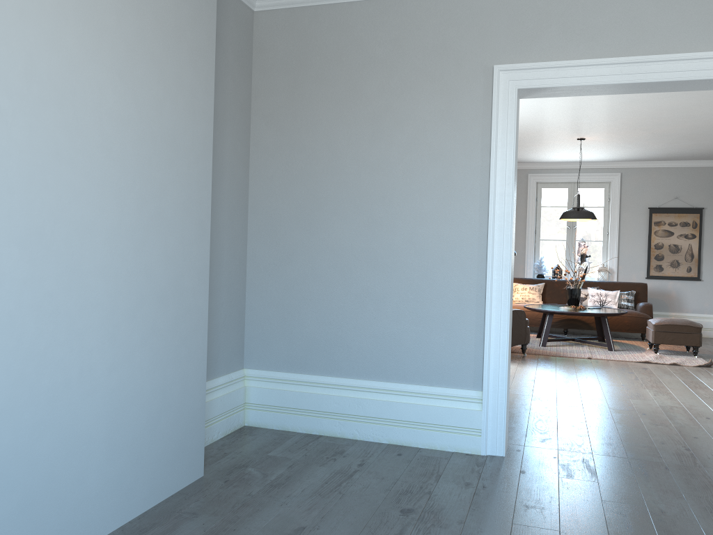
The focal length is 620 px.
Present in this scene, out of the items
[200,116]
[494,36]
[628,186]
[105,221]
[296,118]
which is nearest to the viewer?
[105,221]

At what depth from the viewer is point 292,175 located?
389cm

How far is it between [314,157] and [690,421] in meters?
3.22

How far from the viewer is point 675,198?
973 cm

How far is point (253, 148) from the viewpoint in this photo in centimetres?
397

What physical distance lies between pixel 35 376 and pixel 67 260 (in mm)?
401

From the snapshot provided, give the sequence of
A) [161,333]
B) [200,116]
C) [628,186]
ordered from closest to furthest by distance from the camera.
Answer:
1. [161,333]
2. [200,116]
3. [628,186]

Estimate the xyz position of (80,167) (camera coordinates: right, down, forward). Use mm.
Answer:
(-978, -340, 2187)

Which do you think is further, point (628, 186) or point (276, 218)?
point (628, 186)

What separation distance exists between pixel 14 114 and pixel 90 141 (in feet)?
1.07

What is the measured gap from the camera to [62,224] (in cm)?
212

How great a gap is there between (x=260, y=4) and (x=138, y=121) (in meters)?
1.81

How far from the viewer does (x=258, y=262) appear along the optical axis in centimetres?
396

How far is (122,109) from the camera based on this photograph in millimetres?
2386

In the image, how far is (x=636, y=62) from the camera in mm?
3249

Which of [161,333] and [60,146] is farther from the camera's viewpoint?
[161,333]

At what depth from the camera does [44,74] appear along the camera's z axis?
6.63 ft

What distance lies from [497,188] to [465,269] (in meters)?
0.49

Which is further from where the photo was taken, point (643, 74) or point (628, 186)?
point (628, 186)

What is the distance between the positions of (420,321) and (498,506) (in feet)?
3.86

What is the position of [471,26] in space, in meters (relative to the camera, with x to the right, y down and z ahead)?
(0.66, -1.36, 3.54)

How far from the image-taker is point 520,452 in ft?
11.7

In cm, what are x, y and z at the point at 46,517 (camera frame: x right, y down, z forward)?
(-105, 86, 209)
